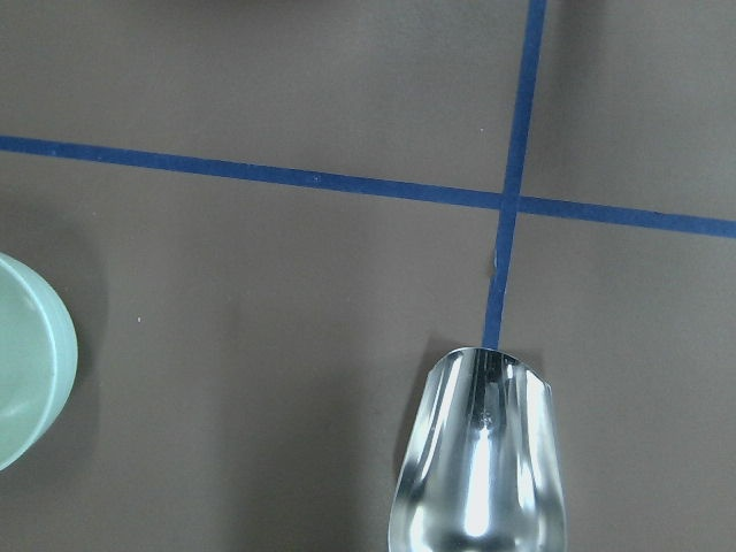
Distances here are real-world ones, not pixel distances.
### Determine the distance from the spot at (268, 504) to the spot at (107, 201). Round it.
About 22 centimetres.

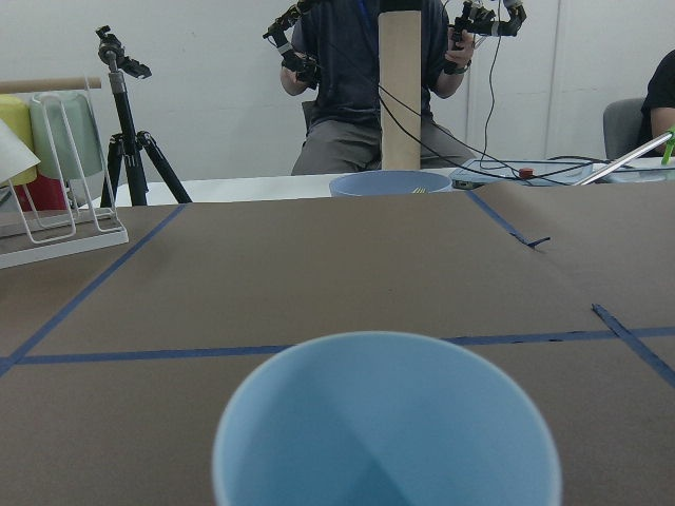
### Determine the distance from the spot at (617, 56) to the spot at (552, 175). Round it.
About 180 centimetres.

